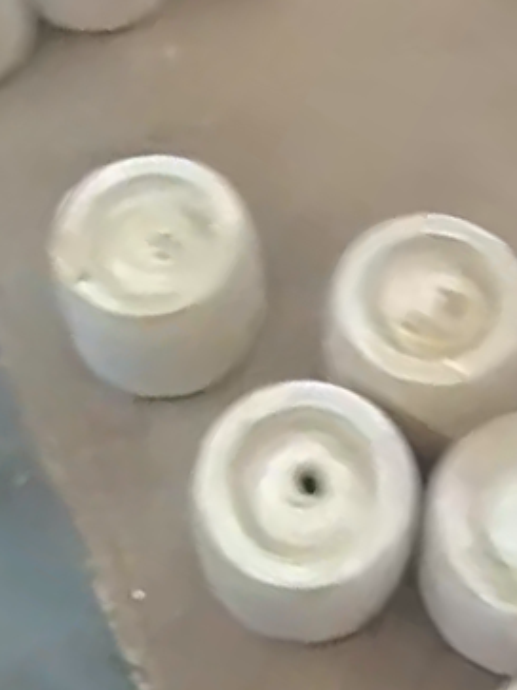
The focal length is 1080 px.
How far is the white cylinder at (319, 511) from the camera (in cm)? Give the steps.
Endpoints: (304, 380), (304, 642)
True size ≈ 16.1 cm
Size in the image = 642 − 380 = 262 px
Depth = focal length × true size ÷ size in the image = 1080 × 16.1 ÷ 262 = 66.4 cm
